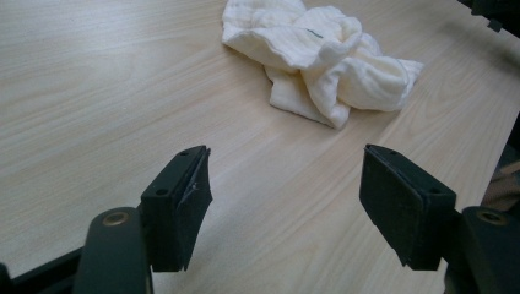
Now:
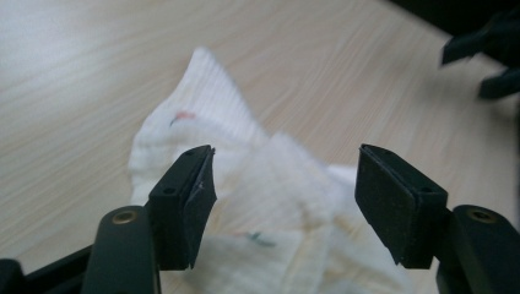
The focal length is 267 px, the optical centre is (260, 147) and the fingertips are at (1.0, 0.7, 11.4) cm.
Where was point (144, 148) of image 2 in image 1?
[234, 6]
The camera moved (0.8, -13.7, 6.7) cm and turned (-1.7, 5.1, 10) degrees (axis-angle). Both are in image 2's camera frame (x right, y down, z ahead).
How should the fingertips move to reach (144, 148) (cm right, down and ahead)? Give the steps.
In image 1: (234, 6)
Lens distortion: small
With the camera's turn undone = (234, 6) rotated by (1.7, -5.1, -10) degrees = (183, 2)
Shift in y = 2 − 148 = -146 px
Pixels from centre = 2 − 147 = -145 px
Depth = (focal length × move down − pixels from centre × move ahead) ÷ shift = (267 × (-13.7) − (-145) × 6.7) ÷ (-146) = (-3657.9 − (-971.5)) ÷ (-146) = -2686.4 ÷ (-146) = 18.4 cm
Right of the camera = (x − centre x) × depth ÷ focal length = (144 − 260) × 18.4 ÷ 267 = -8.0 cm
Down from the camera = (y − centre y) × depth ÷ focal length = (148 − 147) × 18.4 ÷ 267 = 0.1 cm
Offset = (right, down, depth) − fingertips = (-8.0, 0.1, 18.4) − (1.0, 0.7, 11.4) = (-9.0, -0.6, 7.0) cm
Between the fingers? no
